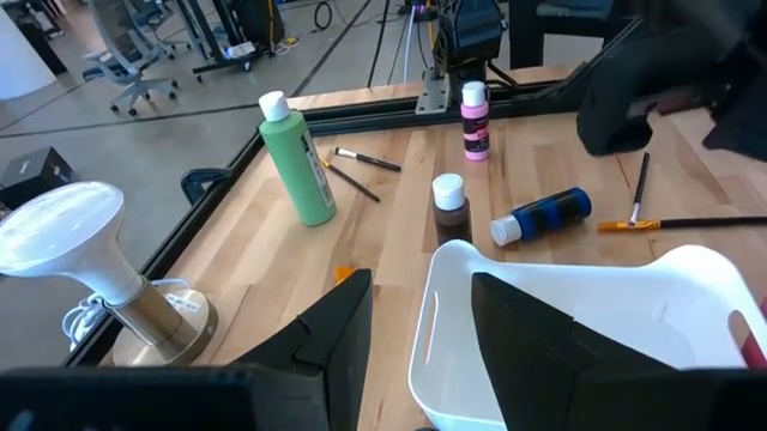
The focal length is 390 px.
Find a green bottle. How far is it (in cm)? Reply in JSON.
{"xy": [294, 162], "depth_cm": 42.9}
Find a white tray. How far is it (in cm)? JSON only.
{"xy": [599, 314], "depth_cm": 31.1}
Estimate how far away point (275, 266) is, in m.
0.448
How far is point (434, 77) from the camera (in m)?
0.694
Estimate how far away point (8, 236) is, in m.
0.276
